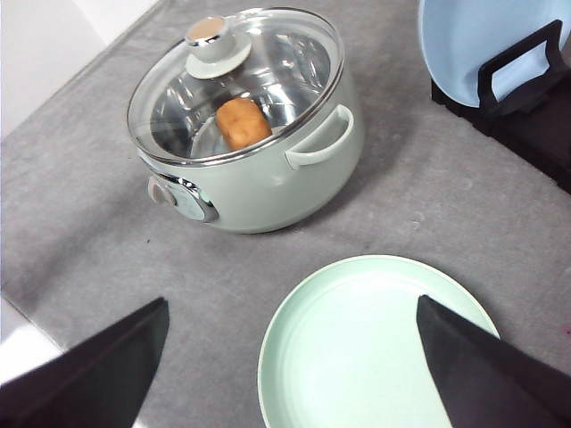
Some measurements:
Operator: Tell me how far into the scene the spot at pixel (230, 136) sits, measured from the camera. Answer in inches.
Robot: 17.7 in
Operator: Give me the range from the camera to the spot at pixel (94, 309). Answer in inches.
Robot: 18.7 in
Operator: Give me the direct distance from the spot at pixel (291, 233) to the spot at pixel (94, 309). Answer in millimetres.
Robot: 249 mm
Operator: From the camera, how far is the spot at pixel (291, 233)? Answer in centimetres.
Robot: 45.7 cm
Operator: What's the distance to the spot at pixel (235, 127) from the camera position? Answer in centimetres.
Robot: 44.6 cm
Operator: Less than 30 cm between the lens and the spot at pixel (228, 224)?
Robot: no
